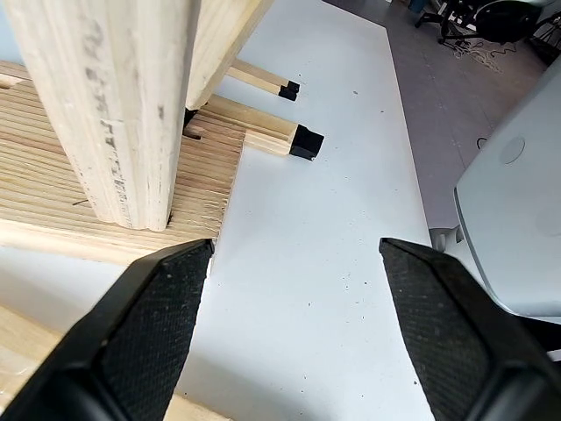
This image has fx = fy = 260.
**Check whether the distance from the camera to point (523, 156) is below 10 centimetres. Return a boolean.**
False

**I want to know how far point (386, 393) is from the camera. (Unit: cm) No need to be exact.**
I'd estimate 18 centimetres.

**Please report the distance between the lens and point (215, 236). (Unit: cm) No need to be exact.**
The camera is 18 centimetres from point (215, 236).

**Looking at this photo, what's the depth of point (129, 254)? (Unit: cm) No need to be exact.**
Maybe 16 centimetres.

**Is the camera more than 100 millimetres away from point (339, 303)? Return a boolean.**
True

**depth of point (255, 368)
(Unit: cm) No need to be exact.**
Close to 16 centimetres.

